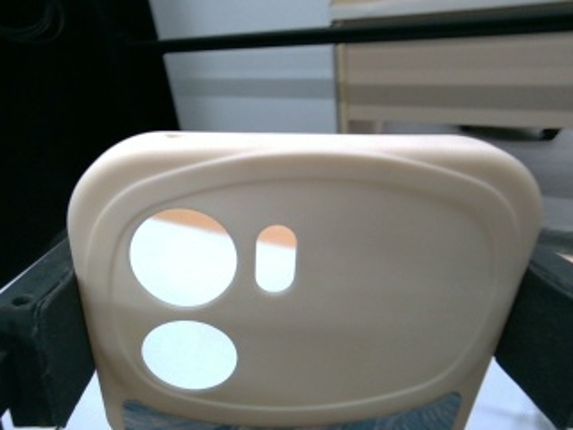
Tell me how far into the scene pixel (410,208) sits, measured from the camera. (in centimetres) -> 6.6
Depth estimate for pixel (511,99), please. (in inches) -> 48.9
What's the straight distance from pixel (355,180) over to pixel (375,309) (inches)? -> 1.0
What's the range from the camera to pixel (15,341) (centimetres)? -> 5.6
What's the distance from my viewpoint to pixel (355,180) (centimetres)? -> 6.4
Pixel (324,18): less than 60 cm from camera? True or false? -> false
